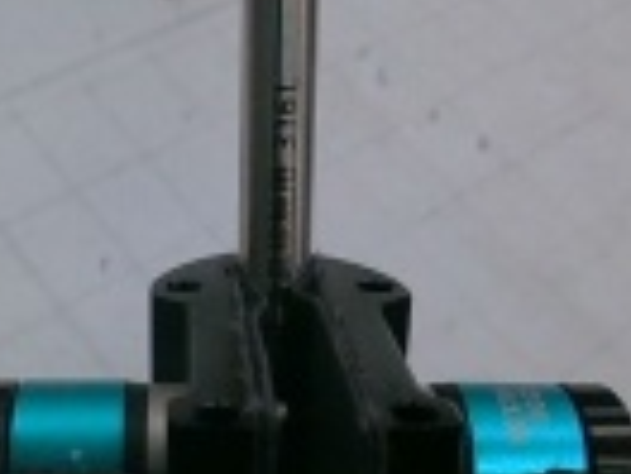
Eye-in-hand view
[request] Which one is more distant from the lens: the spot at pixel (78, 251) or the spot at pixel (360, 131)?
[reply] the spot at pixel (360, 131)
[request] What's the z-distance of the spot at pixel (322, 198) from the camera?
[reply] 246 mm
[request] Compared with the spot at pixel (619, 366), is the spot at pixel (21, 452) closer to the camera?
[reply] yes
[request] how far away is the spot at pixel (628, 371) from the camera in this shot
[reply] 240 mm
